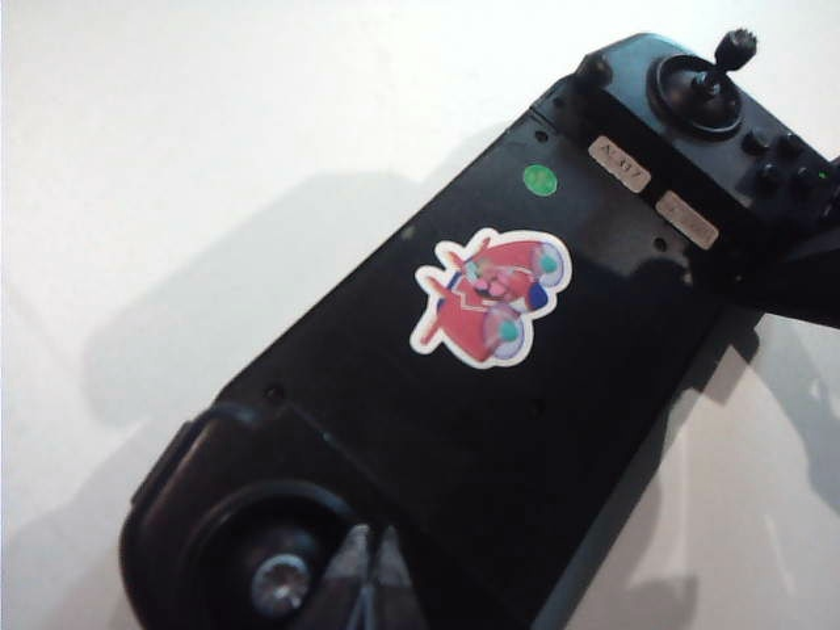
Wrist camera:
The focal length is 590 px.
**If the controller were knocked directly away from the round knob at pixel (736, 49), would it slide toward the left or right edge of the picture? Format: JSON**
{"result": "left"}

**Pushing the round knob from its right side in the image, would it travel toward the middle or the edge of the photo? Format: JSON**
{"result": "the middle"}

**Scanning the photo bottom row first and moving up, which gets encountered later, the controller or the round knob? Format: JSON**
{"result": "the round knob"}

